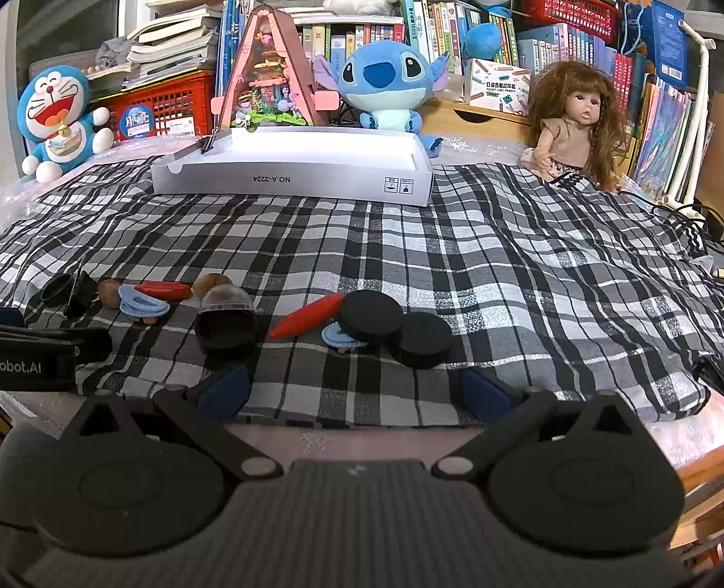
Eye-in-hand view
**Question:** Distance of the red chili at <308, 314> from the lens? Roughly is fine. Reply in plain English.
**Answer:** From the viewpoint of this photo, the red chili at <308, 314> is 171 millimeters away.

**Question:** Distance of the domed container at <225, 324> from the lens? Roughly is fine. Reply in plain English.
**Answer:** From the viewpoint of this photo, the domed container at <225, 324> is 160 millimeters away.

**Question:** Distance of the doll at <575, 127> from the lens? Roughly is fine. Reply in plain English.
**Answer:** From the viewpoint of this photo, the doll at <575, 127> is 433 millimeters away.

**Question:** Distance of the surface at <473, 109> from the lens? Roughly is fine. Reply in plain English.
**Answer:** From the viewpoint of this photo, the surface at <473, 109> is 533 millimeters away.

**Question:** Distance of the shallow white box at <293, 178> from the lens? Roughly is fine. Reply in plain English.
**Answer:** From the viewpoint of this photo, the shallow white box at <293, 178> is 301 millimeters away.

